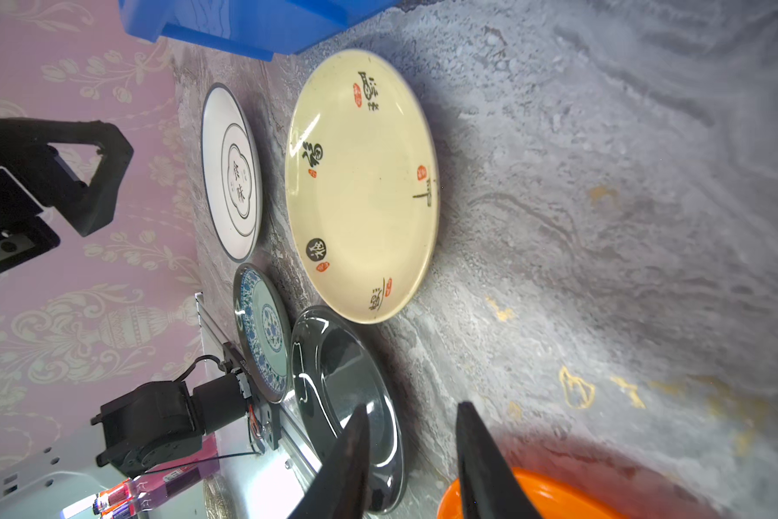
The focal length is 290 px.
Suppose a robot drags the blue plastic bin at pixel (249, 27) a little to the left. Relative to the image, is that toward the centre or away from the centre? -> away from the centre
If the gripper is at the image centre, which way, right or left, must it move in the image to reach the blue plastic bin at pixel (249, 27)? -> left
